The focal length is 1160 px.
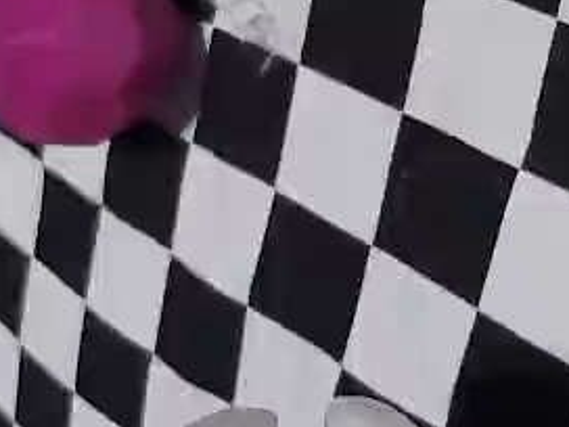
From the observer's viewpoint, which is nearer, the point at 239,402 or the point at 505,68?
the point at 505,68

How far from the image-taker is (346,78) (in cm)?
16.3

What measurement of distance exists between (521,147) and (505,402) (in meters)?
0.04

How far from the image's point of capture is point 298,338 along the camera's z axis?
0.18 metres

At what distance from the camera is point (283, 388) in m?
0.18

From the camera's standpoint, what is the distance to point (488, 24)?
0.14 meters

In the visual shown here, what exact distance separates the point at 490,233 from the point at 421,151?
15 millimetres

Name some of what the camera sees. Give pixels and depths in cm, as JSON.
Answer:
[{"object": "ball", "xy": [80, 36], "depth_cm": 16.4}]

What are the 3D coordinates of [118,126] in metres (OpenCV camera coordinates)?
(-0.026, -0.013, 0.177)

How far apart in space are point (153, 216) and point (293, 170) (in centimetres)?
3.5

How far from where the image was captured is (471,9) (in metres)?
0.15

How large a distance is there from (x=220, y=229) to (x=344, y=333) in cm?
2.9

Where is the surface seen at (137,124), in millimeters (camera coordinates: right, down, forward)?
(-25, -15, 198)

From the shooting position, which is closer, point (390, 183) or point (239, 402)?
point (390, 183)

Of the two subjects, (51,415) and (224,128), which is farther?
(51,415)

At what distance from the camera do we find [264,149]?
0.578ft

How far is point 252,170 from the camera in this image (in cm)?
17.9

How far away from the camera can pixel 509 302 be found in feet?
0.49
